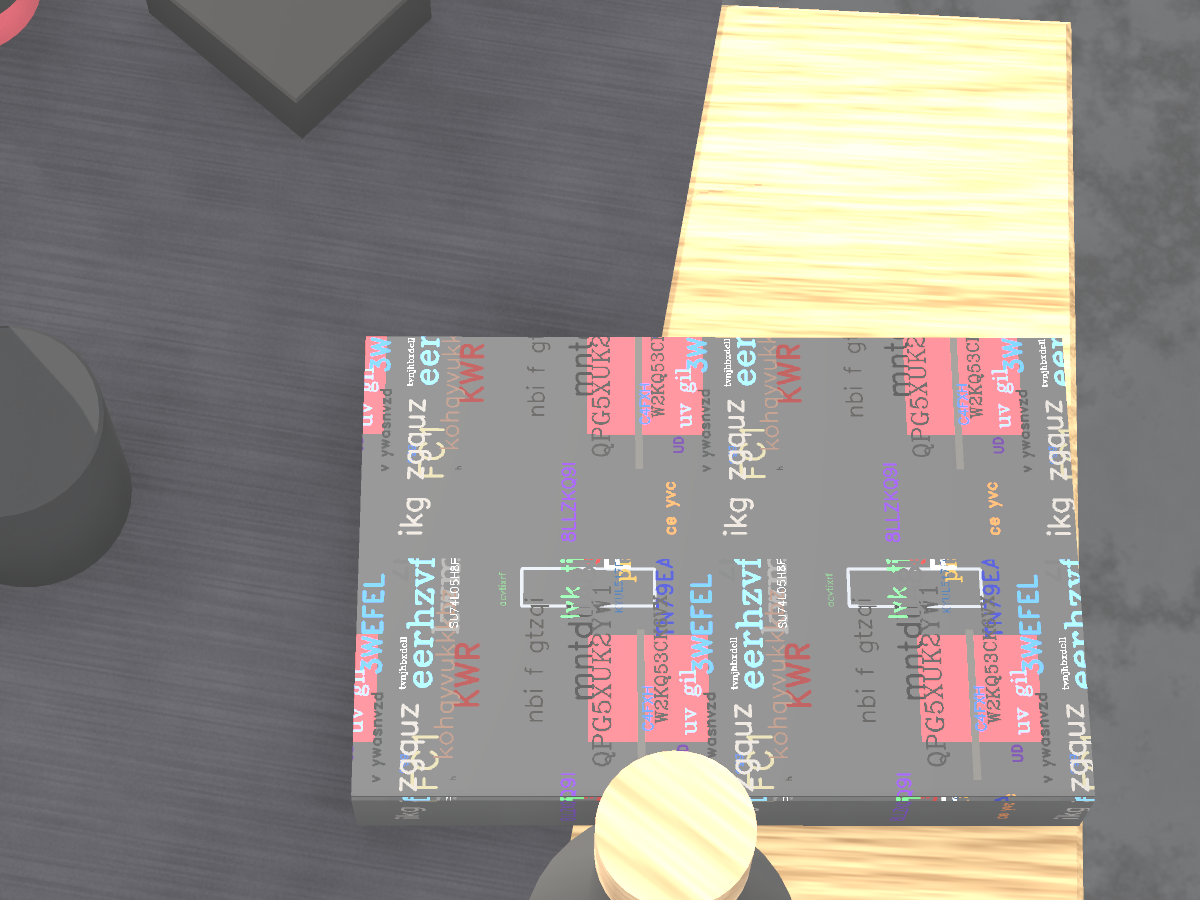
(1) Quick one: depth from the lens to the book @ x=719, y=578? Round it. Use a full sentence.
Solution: Looking through the camera, the book @ x=719, y=578 is about 77 centimetres away.
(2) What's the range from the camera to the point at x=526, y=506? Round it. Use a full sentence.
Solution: Looking through the camera, the point at x=526, y=506 is about 78 centimetres away.
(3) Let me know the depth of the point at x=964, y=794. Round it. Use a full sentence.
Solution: Relative to the camera, the point at x=964, y=794 sits at a depth of 75 centimetres.
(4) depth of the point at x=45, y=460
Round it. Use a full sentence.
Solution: The distance from the camera to the point at x=45, y=460 comes out to 75 centimetres.
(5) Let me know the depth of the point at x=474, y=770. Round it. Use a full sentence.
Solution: Along the camera's viewing axis, the point at x=474, y=770 is 75 centimetres out.
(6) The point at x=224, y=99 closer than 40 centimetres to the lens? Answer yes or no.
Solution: no
